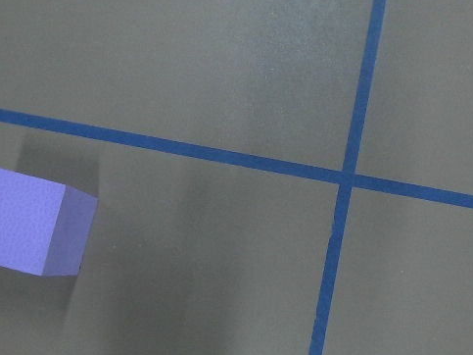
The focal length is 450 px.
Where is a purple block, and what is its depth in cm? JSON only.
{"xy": [26, 224], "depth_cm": 28.7}
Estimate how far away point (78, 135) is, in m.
0.351
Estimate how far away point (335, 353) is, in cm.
33.8
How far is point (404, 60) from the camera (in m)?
0.351
